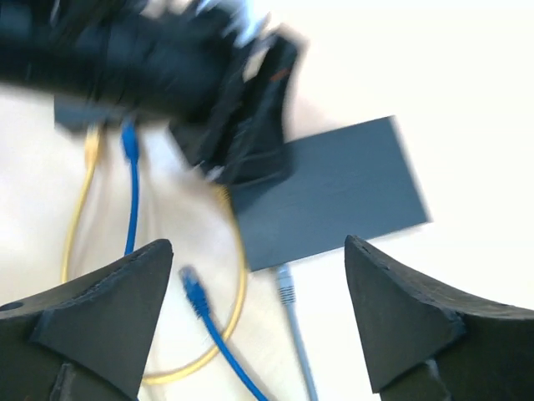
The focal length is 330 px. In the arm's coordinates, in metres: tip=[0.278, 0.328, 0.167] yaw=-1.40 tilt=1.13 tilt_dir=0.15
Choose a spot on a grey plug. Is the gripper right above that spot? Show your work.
Grey plug: at (286, 286)
Going straight down, the gripper lands at: (259, 265)
Error right in the picture ≈ 0.022 m
Error up in the picture ≈ -0.016 m
Picture right, in the arm's axes = (cos(yaw), sin(yaw)) = (cos(-1.40), sin(-1.40)) = (0.170, -0.985)
Picture up, in the arm's axes = (-sin(yaw), cos(yaw)) = (0.985, 0.170)
Move = error right × picture right + error up × picture up = 0.022 × (0.170, -0.985) + (-0.016) × (0.985, 0.170) = (-0.012, -0.024) m
New position = tip + move = (0.278, 0.328) + (-0.012, -0.024) = (0.266, 0.304) m
Length of the move = √((-0.012)² + (-0.024)²) = 0.027 m
Lined up (within 0.02 m)? 0.027 ≥ 0.02, so no
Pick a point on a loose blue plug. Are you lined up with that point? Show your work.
Loose blue plug: at (193, 292)
Going straight down, the gripper lands at: (259, 265)
Error right in the picture ≈ -0.055 m
Error up in the picture ≈ -0.021 m
Picture right, in the arm's axes = (cos(yaw), sin(yaw)) = (cos(-1.40), sin(-1.40)) = (0.170, -0.985)
Picture up, in the arm's axes = (-sin(yaw), cos(yaw)) = (0.985, 0.170)
Move = error right × picture right + error up × picture up = -0.055 × (0.170, -0.985) + (-0.021) × (0.985, 0.170) = (-0.030, 0.051) m
New position = tip + move = (0.278, 0.328) + (-0.030, 0.051) = (0.248, 0.379) m
Length of the move = √((-0.030)² + 0.051²) = 0.059 m
Lined up (within 0.02 m)? 0.059 ≥ 0.02, so no
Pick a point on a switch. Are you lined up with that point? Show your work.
Switch: at (334, 192)
Going straight down, the gripper lands at: (259, 265)
Error right in the picture ≈ 0.062 m
Error up in the picture ≈ 0.057 m
Picture right, in the arm's axes = (cos(yaw), sin(yaw)) = (cos(-1.40), sin(-1.40)) = (0.170, -0.985)
Picture up, in the arm's axes = (-sin(yaw), cos(yaw)) = (0.985, 0.170)
Move = error right × picture right + error up × picture up = 0.062 × (0.170, -0.985) + 0.057 × (0.985, 0.170) = (0.067, -0.051) m
New position = tip + move = (0.278, 0.328) + (0.067, -0.051) = (0.345, 0.277) m
Length of the move = √(0.067² + (-0.051)²) = 0.084 m
Lined up (within 0.02 m)? 0.084 ≥ 0.02, so no
